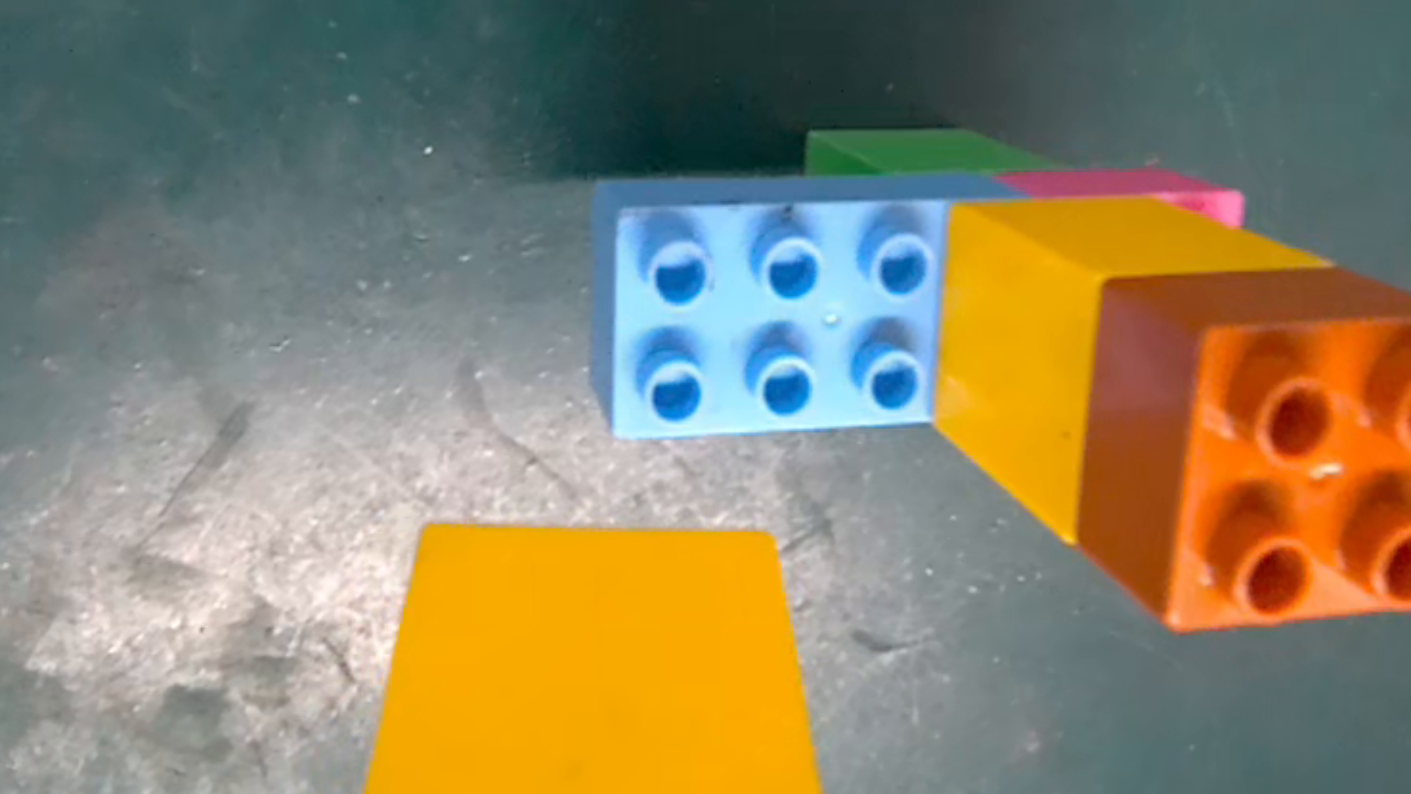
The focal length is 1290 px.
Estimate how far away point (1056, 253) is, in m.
0.163
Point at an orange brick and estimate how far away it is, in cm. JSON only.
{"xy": [1280, 425], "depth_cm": 14.3}
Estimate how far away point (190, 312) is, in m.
0.221
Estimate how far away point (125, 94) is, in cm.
21.1
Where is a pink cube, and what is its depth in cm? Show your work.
Pixel: (1077, 186)
Edges: (1015, 170), (1246, 205)
Apparent span = sqrt((1246 - 1015)^2 + (205 - 170)^2) = 234 px
True span: about 3.3 cm
Depth = focal length * true span / apparent span = 1290 * 3.3 / 234 = 18.2 cm
